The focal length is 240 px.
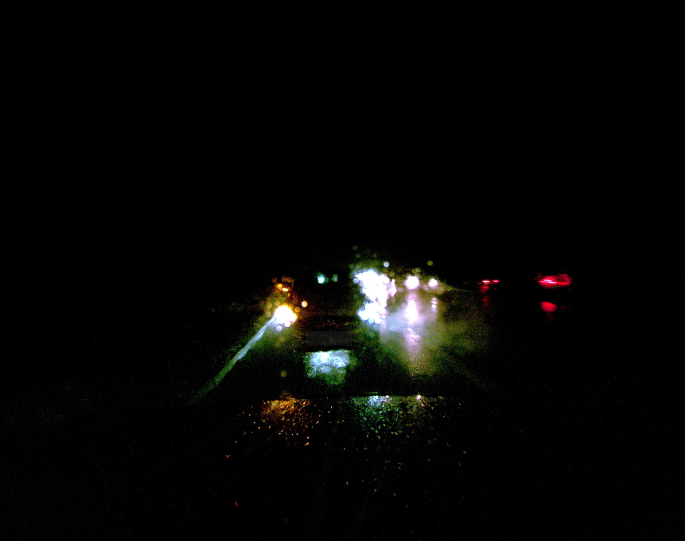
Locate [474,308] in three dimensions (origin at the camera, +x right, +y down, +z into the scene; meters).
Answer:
(2.32, 0.63, 4.26)

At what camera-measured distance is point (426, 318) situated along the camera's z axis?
5.40 m

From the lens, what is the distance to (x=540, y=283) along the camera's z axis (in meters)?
18.0

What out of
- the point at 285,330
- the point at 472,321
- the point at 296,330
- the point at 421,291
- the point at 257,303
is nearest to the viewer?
the point at 296,330

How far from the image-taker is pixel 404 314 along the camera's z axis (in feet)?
20.9

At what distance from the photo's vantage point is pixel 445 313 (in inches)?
350

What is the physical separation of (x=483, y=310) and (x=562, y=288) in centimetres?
1752

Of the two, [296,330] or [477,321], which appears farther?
[477,321]

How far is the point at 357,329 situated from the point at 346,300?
1001mm

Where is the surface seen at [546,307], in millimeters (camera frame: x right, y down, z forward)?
(14837, 2513, 17627)

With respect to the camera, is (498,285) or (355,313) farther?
(498,285)

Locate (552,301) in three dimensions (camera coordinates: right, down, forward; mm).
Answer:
(10678, 1433, 12299)

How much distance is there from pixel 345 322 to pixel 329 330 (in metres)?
0.29

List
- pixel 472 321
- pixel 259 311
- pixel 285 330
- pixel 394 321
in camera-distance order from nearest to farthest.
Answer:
pixel 285 330 → pixel 472 321 → pixel 394 321 → pixel 259 311

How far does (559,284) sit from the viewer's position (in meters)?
16.6

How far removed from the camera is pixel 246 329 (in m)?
6.16

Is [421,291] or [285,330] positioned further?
[421,291]

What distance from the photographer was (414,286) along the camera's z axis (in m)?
16.1

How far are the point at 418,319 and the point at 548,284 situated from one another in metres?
17.4

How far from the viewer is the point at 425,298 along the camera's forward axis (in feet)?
52.6

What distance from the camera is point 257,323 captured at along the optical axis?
23.0ft

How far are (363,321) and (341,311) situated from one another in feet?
1.31

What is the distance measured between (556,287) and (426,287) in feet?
30.6
